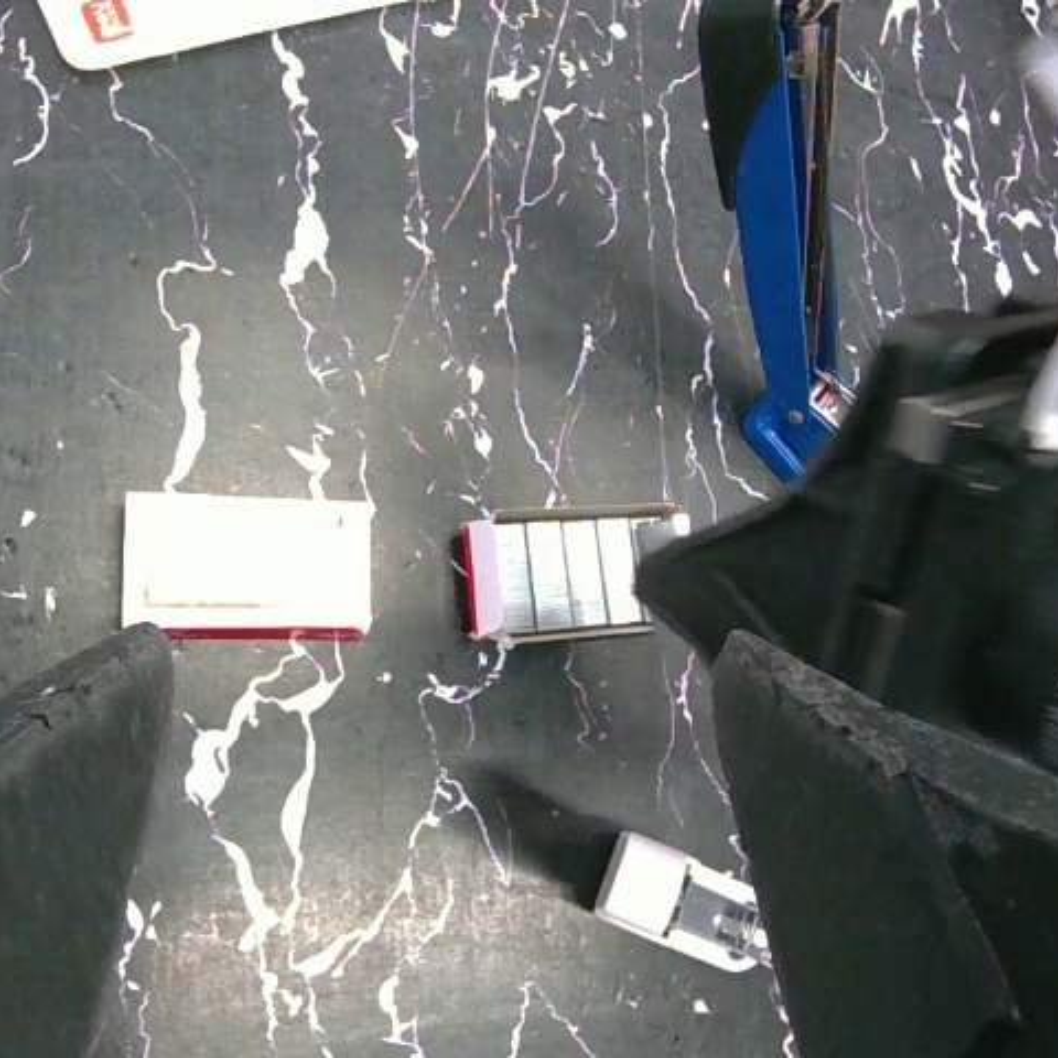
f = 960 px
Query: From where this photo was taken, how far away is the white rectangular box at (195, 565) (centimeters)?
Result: Approx. 26.1 cm
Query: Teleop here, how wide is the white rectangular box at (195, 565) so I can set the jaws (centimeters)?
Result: Approx. 3.8 cm
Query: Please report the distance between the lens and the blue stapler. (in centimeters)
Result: Approx. 24.3 cm
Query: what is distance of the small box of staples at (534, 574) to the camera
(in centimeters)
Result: Approx. 30.5 cm
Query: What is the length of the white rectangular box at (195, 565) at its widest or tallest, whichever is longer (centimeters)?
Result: Approx. 6.7 cm
